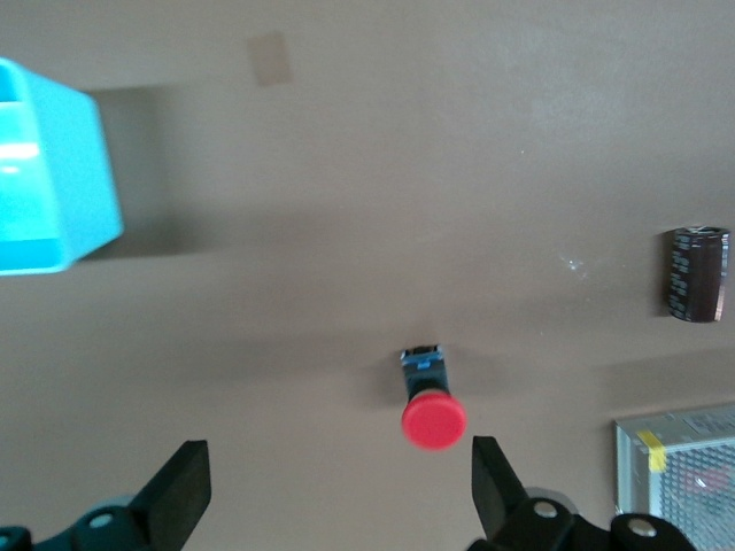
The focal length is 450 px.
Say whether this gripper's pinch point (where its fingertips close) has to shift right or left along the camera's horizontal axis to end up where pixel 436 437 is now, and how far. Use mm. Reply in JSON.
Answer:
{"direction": "right", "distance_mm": 50}

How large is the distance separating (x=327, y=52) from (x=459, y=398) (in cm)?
26.1

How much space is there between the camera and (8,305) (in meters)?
0.320

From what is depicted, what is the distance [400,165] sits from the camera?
295 millimetres

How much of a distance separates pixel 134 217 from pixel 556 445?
360mm

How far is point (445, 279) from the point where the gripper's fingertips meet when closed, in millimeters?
176

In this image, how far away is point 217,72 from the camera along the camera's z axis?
0.917 feet

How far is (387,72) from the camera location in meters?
0.280

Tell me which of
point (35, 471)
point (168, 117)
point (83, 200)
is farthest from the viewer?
point (35, 471)

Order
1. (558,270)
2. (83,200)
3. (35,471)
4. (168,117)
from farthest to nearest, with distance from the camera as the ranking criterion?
1. (35,471)
2. (558,270)
3. (168,117)
4. (83,200)

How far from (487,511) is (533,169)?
232 mm

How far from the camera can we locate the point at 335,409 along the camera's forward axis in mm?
344

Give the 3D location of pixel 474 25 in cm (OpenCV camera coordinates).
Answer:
(6.4, -15.7, 27.3)

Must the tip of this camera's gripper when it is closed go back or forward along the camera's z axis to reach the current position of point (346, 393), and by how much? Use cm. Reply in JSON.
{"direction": "forward", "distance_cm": 17.6}

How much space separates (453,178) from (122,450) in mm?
330

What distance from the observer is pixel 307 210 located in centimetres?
30.3

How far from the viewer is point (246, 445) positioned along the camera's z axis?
35.1 centimetres

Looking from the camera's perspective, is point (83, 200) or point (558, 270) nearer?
point (83, 200)

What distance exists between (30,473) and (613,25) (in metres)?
0.535

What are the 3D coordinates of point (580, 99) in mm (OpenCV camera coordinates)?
(135, -117, 284)

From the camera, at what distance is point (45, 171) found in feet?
0.760

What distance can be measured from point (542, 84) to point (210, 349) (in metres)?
0.293

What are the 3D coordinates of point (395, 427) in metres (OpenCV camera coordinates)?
(0.019, 0.115, 0.348)

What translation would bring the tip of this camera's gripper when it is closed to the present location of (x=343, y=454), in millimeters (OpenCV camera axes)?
(-11, 76, 190)

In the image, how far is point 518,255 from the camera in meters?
0.312

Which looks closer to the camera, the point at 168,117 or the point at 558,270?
the point at 168,117

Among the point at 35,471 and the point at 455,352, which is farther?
the point at 35,471
